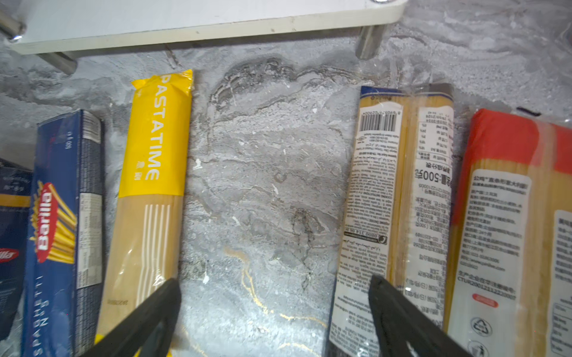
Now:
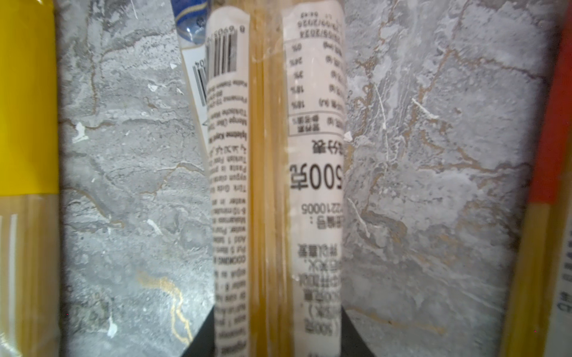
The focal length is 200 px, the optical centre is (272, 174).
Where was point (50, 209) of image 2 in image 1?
[181, 205]
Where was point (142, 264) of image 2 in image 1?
[227, 242]
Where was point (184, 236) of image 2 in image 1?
[253, 228]
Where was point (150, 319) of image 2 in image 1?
[229, 274]
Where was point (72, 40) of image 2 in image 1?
[198, 114]
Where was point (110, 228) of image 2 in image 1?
[210, 219]
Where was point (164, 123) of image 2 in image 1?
[246, 163]
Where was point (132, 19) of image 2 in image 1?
[233, 106]
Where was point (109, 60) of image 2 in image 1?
[218, 126]
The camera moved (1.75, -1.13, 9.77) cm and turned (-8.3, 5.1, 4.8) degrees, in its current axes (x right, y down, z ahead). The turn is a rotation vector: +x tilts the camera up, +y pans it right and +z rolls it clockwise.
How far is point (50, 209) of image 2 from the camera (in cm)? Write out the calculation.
Same point in image 1: (181, 205)
Lens distortion: small
Without the rotation = (181, 205) rotated by (8.3, -5.1, -4.8) degrees = (162, 185)
Shift in x = 162 - 50 = 112 px
Pixels from centre = 162 - 272 = -110 px
Depth = (focal length · move right - pixels from centre · move ahead) / shift = (200 · 1.75 - (-110) · 9.77) / 112 = (350 - (-1074.7)) / 112 = 1424.7 / 112 = 12.7 cm
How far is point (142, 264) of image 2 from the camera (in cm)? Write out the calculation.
Same point in image 1: (227, 242)
Lens distortion: small
Without the rotation = (227, 242) rotated by (8.3, -5.1, -4.8) degrees = (215, 216)
Shift in x = 215 - 142 = 73 px
Pixels from centre = 215 - 272 = -57 px
Depth = (focal length · move right - pixels from centre · move ahead) / shift = (200 · 1.75 - (-57) · 9.77) / 73 = (350 - (-556.89)) / 73 = 906.89 / 73 = 12.4 cm
